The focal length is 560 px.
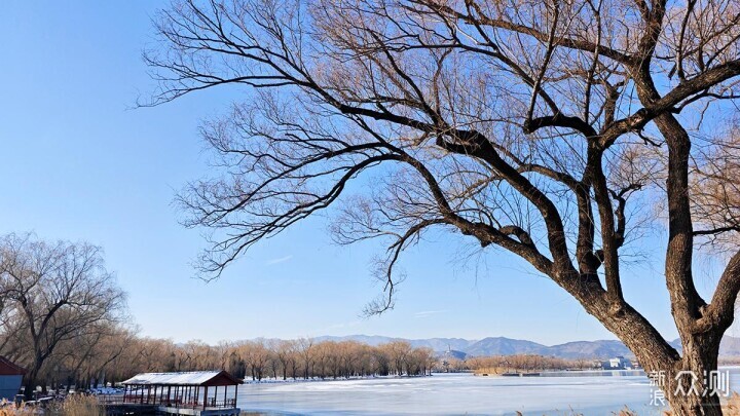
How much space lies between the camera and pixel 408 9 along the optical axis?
13.2ft

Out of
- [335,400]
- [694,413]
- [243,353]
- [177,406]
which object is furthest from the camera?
[243,353]

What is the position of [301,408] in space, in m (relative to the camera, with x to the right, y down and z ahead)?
(-3.51, 10.29, 28.86)

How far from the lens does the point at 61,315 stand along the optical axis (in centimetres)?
3388

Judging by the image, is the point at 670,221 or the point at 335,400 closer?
the point at 670,221

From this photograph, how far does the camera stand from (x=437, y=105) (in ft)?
14.9

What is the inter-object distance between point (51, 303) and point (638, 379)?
48680mm

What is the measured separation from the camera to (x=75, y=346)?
37.0 m

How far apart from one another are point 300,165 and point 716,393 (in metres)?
3.57

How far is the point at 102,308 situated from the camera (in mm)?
32312

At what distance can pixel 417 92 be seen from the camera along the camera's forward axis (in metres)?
4.40

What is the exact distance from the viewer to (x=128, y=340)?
4984 cm

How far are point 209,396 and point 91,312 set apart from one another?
603 inches

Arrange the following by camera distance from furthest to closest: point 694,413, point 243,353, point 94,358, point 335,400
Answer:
point 243,353
point 94,358
point 335,400
point 694,413

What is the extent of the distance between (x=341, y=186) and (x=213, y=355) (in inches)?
2765

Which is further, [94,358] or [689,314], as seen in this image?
[94,358]

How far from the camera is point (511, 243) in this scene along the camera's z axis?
4.71 m

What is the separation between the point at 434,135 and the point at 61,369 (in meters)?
48.8

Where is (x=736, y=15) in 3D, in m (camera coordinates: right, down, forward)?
(2.53, -1.33, 3.89)

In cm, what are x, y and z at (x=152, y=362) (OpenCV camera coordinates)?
(-2238, 1587, 5784)

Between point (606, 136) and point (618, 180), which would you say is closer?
point (606, 136)

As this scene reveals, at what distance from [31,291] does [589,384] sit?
39.2 m

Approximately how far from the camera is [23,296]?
94.2 feet
